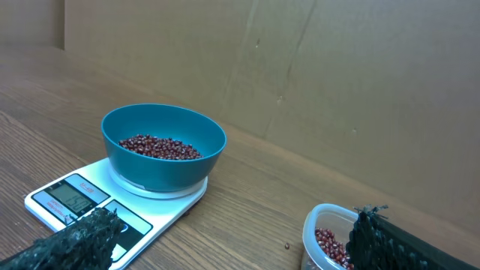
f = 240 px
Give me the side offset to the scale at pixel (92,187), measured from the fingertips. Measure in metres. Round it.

left by 0.19

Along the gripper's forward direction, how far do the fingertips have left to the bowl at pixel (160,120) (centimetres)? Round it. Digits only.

31

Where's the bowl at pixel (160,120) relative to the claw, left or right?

left

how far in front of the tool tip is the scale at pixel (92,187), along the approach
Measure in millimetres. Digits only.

183

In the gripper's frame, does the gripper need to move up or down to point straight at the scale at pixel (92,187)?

down

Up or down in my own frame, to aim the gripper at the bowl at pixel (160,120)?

down

